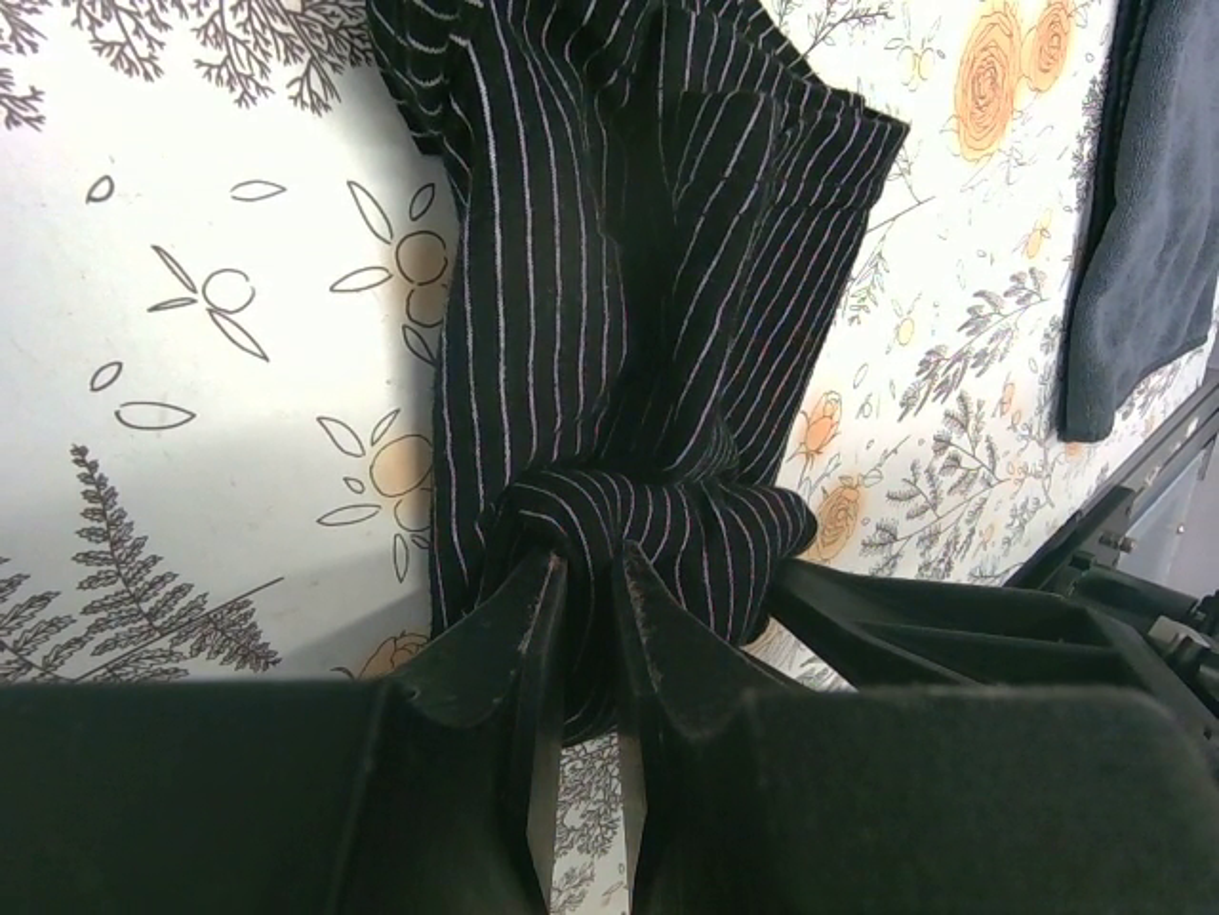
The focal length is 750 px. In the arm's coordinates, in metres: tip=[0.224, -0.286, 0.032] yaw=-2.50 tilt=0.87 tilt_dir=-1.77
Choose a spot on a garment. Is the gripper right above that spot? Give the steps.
Garment: at (667, 189)
Going straight down, the gripper lands at: (538, 529)
Gap right in the image ≈ 0.014 m
Gap up in the image ≈ 0.069 m
Image right, in the arm's axes = (cos(yaw), sin(yaw)) = (cos(-2.50), sin(-2.50)) = (-0.801, -0.598)
Image up, in the arm's axes = (-sin(yaw), cos(yaw)) = (0.598, -0.801)
Move = gap right × image right + gap up × image up = 0.014 × (-0.801, -0.598) + 0.069 × (0.598, -0.801) = (0.030, -0.064) m
Goal = tip + move = (0.224, -0.286) + (0.030, -0.064) = (0.254, -0.350) m
Distance to move = √(0.030² + (-0.064)²) = 0.071 m
Lined up (within 0.02 m)? 0.071 ≥ 0.02, so no
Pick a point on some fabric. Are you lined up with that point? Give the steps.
Fabric: at (1139, 313)
Going straight down, the gripper lands at: (538, 529)
Gap right in the image ≈ 0.334 m
Gap up in the image ≈ 0.019 m
Image right, in the arm's axes = (cos(yaw), sin(yaw)) = (cos(-2.50), sin(-2.50)) = (-0.801, -0.598)
Image up, in the arm's axes = (-sin(yaw), cos(yaw)) = (0.598, -0.801)
Move = gap right × image right + gap up × image up = 0.334 × (-0.801, -0.598) + 0.019 × (0.598, -0.801) = (-0.256, -0.215) m
Goal = tip + move = (0.224, -0.286) + (-0.256, -0.215) = (-0.032, -0.501) m
Distance to move = √((-0.256)² + (-0.215)²) = 0.334 m
Lined up (within 0.02 m)? 0.334 ≥ 0.02, so no
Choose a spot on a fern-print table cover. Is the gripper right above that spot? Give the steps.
Fern-print table cover: at (225, 256)
Going straight down, the gripper lands at: (538, 529)
Gap right in the image ≈ -0.055 m
Gap up in the image ≈ 0.060 m
Image right, in the arm's axes = (cos(yaw), sin(yaw)) = (cos(-2.50), sin(-2.50)) = (-0.801, -0.598)
Image up, in the arm's axes = (-sin(yaw), cos(yaw)) = (0.598, -0.801)
Move = gap right × image right + gap up × image up = -0.055 × (-0.801, -0.598) + 0.060 × (0.598, -0.801) = (0.080, -0.015) m
Goal = tip + move = (0.224, -0.286) + (0.080, -0.015) = (0.304, -0.301) m
Distance to move = √(0.080² + (-0.015)²) = 0.081 m
Lined up (within 0.02 m)? 0.081 ≥ 0.02, so no
